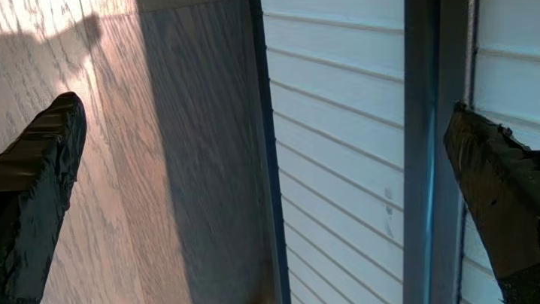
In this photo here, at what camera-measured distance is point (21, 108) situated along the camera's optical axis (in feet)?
1.146

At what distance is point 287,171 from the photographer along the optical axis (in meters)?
0.325

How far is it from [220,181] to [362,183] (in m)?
0.226

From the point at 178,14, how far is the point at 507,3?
28.4 cm

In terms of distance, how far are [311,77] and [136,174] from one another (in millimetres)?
209

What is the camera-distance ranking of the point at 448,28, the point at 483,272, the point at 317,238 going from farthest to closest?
the point at 317,238, the point at 483,272, the point at 448,28

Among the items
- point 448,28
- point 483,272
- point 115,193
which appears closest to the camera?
point 448,28

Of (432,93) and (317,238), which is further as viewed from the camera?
(317,238)

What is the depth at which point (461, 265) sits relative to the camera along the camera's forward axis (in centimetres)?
20.7

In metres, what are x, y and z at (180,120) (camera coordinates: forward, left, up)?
(0.419, 0.079, 0.027)

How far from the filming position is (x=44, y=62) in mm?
349

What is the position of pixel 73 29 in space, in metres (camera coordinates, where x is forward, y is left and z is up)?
(0.353, 0.149, 0.093)

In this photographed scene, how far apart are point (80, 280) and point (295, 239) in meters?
0.203

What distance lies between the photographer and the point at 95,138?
386mm

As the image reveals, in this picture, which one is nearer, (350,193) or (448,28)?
(448,28)

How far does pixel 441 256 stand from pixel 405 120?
5.8 cm

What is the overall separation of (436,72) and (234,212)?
0.325 m

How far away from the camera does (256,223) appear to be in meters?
0.494

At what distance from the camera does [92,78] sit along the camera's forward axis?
0.370 meters

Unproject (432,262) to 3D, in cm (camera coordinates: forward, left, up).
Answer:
(20.9, -6.7, -4.6)

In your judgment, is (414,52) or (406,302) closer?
(414,52)

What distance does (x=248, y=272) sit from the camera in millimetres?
507

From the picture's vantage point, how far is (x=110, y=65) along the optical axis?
0.375 metres
